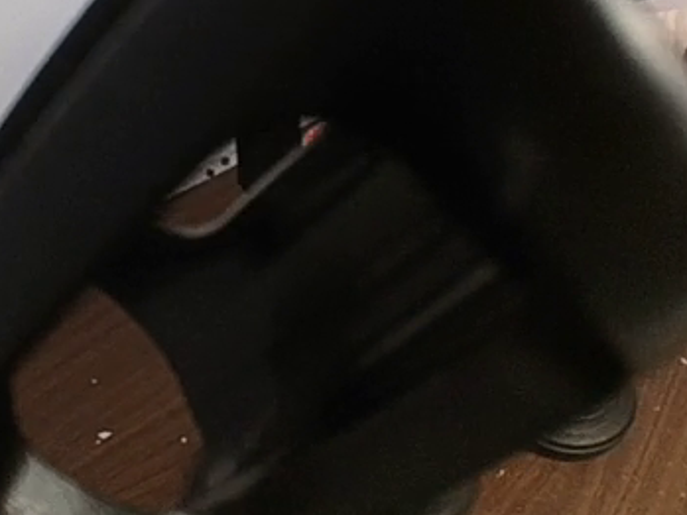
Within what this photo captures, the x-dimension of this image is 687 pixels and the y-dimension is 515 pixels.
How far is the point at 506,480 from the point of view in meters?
0.415

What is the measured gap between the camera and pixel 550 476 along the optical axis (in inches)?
16.37

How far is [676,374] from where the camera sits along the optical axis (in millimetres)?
482

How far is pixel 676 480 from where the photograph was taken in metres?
0.411

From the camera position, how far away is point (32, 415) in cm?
42.5

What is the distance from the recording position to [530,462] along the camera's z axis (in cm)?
42.5

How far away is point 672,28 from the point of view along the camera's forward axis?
362 millimetres

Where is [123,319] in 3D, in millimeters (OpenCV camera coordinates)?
(-171, 50, 497)

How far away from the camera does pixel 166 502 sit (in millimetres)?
387

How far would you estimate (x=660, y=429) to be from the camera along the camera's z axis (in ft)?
1.453
